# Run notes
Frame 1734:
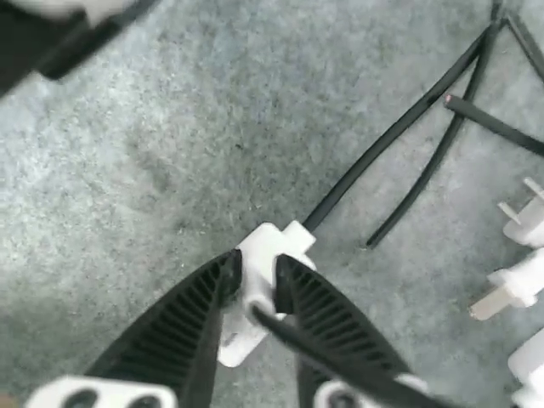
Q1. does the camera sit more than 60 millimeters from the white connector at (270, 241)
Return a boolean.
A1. true

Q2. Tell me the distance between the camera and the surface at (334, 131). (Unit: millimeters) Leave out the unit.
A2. 155

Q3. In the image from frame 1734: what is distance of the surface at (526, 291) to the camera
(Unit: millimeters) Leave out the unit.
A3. 149

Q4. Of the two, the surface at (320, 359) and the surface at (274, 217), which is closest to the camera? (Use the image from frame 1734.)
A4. surface at (320, 359)

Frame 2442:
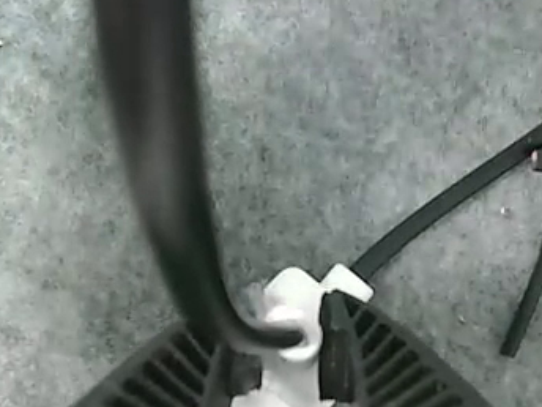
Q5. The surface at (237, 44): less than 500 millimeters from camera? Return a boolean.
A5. true

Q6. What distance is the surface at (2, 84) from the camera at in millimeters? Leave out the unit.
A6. 238

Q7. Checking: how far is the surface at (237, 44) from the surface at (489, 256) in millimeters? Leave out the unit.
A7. 96

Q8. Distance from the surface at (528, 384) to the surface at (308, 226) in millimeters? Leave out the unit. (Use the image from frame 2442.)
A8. 71

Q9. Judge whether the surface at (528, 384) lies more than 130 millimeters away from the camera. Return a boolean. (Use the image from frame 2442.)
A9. true

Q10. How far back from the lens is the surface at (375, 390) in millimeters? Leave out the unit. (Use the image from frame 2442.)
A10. 106

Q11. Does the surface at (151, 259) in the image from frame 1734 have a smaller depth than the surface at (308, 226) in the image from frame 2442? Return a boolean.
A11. true

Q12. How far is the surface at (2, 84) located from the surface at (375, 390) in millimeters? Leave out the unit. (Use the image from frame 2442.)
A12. 180

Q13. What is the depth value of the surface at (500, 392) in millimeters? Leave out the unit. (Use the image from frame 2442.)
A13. 181

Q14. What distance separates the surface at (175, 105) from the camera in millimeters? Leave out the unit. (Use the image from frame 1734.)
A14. 157

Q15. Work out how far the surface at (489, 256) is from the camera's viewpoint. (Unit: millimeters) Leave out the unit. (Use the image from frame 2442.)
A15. 187

